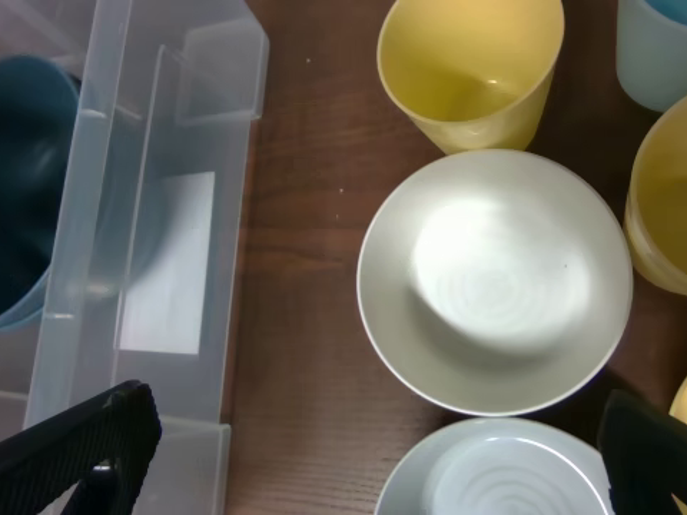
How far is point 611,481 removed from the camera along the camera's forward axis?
3.46 inches

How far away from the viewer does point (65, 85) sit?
0.332m

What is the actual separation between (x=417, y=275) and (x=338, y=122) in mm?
114

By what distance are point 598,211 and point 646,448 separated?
136mm

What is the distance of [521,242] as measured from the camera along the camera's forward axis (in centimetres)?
23.9

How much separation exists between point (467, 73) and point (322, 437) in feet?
0.729

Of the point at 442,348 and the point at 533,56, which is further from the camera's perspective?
the point at 442,348

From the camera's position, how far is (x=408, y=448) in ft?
0.815

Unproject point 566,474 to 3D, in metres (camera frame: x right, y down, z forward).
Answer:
(0.106, 0.103, 0.213)

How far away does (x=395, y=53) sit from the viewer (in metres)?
0.206

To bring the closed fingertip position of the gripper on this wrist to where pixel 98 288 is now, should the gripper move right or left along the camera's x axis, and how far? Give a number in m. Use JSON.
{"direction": "left", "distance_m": 0.102}

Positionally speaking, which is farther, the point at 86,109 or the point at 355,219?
the point at 355,219

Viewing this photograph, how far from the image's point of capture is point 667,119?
0.499 ft

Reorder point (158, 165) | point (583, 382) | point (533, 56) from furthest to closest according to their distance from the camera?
1. point (158, 165)
2. point (533, 56)
3. point (583, 382)

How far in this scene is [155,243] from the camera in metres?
0.337

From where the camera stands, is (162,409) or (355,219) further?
(162,409)

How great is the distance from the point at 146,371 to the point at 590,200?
0.289m

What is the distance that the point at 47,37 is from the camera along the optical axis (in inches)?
14.60

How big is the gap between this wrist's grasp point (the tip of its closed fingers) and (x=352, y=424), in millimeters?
178

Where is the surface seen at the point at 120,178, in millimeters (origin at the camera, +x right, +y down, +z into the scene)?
(-94, -34, 203)

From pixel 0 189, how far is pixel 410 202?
31.0 centimetres

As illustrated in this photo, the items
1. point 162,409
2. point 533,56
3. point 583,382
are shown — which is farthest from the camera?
point 162,409

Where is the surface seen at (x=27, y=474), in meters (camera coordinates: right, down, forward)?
(-0.043, 0.030, 0.066)

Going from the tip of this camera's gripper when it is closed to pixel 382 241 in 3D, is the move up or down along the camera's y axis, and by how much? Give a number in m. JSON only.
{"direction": "up", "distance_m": 0.043}

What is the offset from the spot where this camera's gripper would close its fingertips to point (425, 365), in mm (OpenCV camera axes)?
(35, 19, 133)

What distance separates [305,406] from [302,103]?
19.4cm

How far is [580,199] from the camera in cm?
19.7
